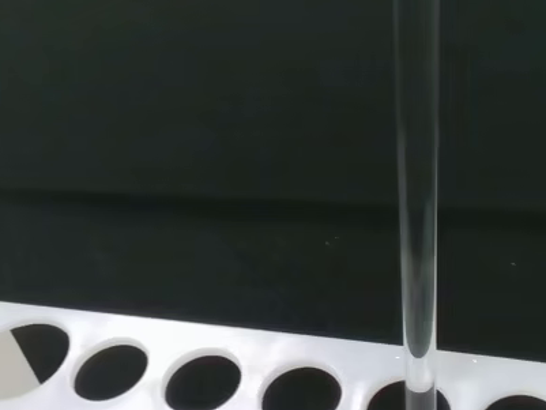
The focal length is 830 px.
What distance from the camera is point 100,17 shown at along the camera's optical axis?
636mm

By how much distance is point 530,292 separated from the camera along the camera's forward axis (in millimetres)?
350

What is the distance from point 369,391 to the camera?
217 mm

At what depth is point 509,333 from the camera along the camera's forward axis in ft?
1.099

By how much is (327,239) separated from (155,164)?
0.409 ft

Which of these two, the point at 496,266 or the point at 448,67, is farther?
the point at 448,67

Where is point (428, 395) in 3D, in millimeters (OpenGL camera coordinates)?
(36, -45, -193)

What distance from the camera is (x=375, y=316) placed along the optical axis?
1.162 feet

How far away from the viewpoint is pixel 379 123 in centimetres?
46.6

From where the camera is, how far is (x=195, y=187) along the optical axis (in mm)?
449

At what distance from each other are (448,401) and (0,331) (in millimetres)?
139

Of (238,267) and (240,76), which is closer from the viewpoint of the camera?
(238,267)

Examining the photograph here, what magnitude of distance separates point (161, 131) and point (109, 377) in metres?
0.269

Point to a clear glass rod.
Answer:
[415,199]

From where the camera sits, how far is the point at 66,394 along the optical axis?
0.235m

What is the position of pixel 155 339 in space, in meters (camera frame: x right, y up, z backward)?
(-0.034, -0.040, -0.245)

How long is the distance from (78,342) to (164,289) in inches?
5.55

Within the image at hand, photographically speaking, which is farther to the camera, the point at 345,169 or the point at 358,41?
the point at 358,41
